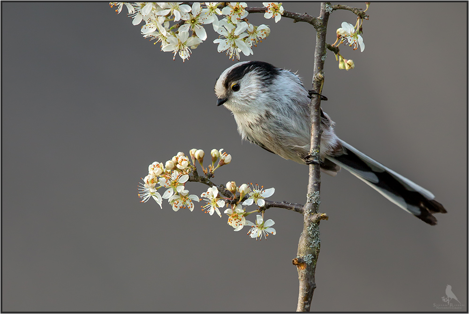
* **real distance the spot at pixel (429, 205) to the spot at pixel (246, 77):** 5 in
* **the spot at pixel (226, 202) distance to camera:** 8 in
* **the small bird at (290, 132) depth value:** 11 in
